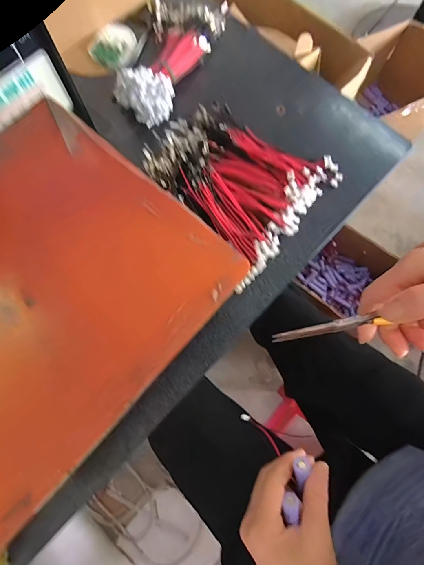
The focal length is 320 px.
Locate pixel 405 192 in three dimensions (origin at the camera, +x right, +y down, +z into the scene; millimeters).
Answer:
(743, -345, 1216)

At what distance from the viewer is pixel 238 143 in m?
0.35

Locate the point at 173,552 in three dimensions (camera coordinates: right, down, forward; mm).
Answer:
(-113, 804, 942)

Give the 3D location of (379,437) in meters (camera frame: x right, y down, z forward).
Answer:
(0.219, 0.202, 0.413)

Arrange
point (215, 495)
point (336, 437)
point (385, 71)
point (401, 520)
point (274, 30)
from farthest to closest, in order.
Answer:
point (385, 71) → point (274, 30) → point (336, 437) → point (215, 495) → point (401, 520)

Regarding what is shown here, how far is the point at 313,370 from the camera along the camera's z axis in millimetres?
471

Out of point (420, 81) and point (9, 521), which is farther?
point (420, 81)

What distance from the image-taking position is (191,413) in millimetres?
442

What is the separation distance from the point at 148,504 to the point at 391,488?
2.732 ft

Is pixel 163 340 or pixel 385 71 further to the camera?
pixel 385 71

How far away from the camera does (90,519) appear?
92.2cm

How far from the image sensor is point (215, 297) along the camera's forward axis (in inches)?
7.61

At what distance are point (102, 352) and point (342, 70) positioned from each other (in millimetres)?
995

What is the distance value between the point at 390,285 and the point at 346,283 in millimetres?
756

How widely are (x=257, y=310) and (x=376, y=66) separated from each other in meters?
1.48

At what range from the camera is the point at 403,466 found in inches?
15.08

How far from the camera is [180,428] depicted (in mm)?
437

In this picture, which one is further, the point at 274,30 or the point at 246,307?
the point at 274,30

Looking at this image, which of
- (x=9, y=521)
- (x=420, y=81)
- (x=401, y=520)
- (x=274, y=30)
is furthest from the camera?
(x=420, y=81)

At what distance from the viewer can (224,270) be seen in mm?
197

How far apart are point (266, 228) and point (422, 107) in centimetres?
109.7

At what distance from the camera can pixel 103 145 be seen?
22.0 cm

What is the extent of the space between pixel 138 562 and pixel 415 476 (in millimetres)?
930
